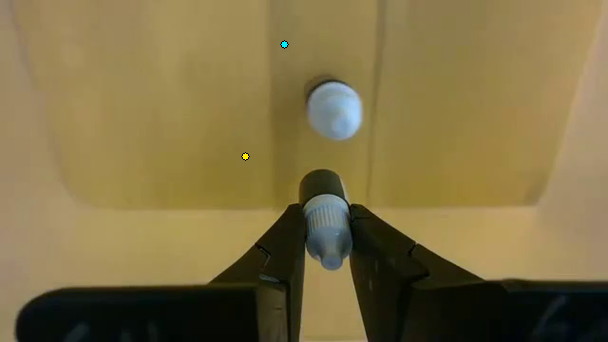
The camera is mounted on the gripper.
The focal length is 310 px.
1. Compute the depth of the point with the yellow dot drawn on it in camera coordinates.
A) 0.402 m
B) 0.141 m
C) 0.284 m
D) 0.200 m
B
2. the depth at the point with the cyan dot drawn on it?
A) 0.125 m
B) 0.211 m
A
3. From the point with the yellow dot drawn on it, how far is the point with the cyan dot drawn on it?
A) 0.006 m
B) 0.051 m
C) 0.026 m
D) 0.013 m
B
